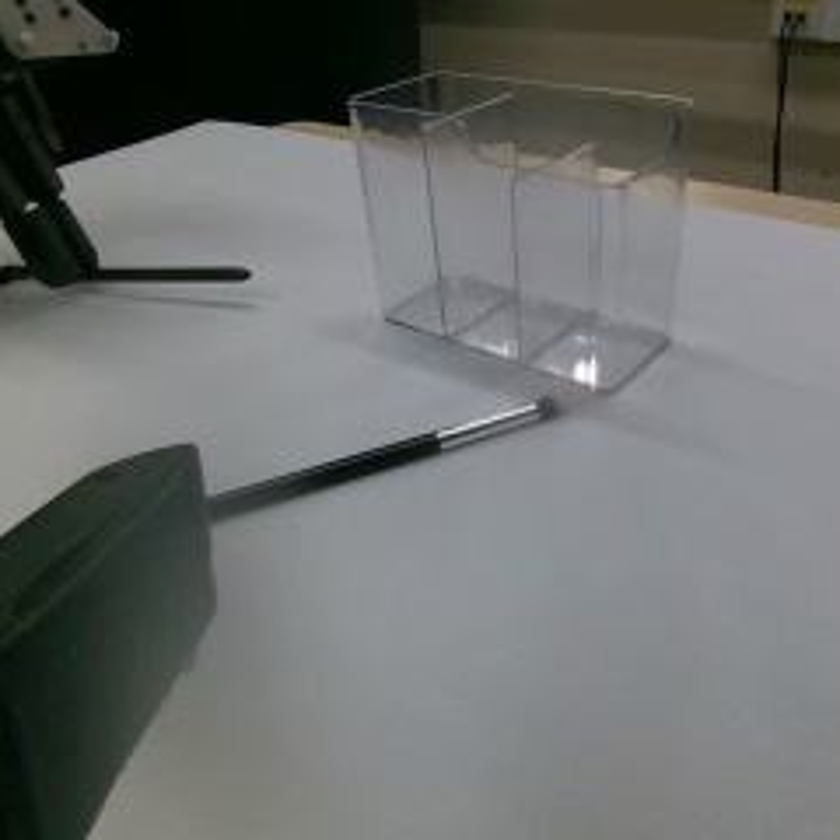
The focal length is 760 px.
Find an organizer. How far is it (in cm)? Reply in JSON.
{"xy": [523, 225], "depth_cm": 28.1}
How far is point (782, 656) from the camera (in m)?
0.198
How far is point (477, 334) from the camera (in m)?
0.326
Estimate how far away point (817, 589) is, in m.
0.217
